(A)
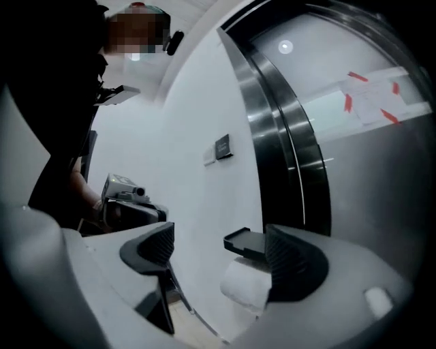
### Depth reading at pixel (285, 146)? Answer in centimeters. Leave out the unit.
21.9

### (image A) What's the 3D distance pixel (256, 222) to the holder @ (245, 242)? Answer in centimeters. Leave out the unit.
12.4

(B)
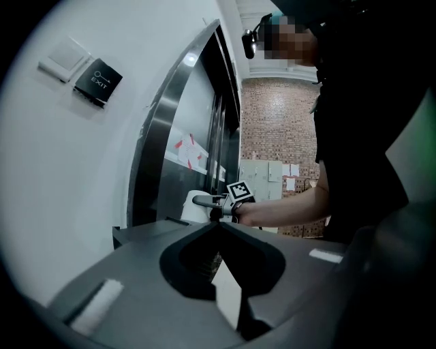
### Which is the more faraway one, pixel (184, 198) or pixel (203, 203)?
pixel (184, 198)

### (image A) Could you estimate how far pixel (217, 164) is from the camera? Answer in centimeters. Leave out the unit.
44.4

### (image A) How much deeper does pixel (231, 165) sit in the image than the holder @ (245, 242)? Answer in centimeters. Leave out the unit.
21.4

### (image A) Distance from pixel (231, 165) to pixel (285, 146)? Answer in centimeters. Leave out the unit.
20.7

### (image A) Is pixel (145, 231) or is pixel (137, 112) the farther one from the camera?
pixel (137, 112)

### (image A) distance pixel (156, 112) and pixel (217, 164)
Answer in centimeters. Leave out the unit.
251.0

